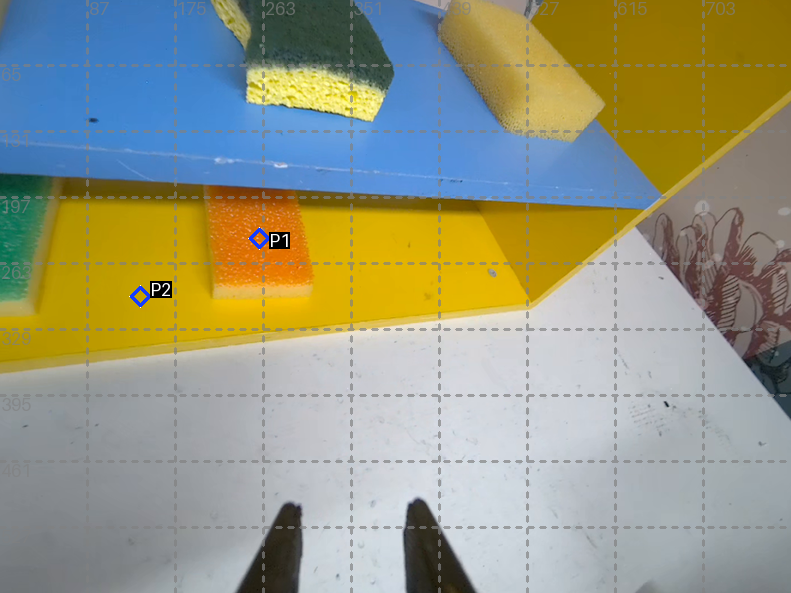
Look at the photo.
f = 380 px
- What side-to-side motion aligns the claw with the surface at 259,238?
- 63 mm to the left.
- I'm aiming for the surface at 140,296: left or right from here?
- Left.
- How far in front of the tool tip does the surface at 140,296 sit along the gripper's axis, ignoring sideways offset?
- 155 mm.
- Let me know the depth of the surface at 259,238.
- 271 mm.
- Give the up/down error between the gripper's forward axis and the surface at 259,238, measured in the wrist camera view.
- 2 mm up.
